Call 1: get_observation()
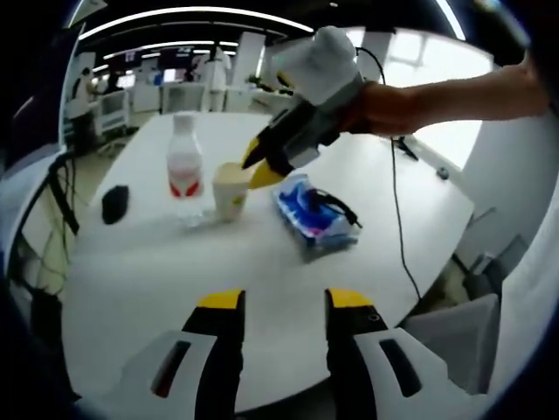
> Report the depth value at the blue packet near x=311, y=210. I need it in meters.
~0.341m
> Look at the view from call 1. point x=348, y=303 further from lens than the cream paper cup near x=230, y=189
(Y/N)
N
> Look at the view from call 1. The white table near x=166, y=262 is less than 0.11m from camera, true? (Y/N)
N
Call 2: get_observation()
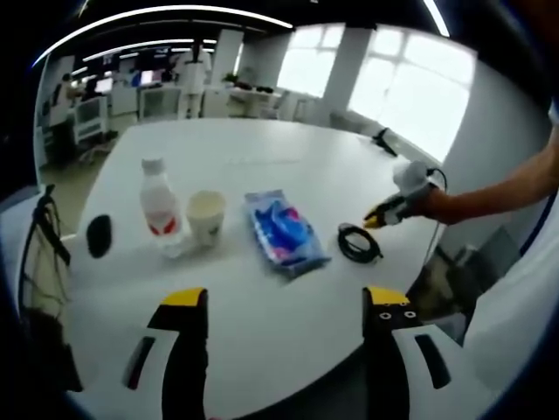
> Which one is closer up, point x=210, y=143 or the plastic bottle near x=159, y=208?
The plastic bottle near x=159, y=208
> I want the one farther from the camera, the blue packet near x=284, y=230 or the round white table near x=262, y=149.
The round white table
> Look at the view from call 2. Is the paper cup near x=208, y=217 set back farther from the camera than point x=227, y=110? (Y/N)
N
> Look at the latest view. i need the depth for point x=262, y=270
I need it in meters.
~0.305m
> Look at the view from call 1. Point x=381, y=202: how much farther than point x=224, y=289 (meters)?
~0.278m
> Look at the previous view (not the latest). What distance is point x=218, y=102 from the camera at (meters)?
~2.378m
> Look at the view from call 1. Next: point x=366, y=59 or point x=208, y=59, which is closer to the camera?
Point x=208, y=59
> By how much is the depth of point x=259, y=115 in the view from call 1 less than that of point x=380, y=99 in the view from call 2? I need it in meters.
1.147m
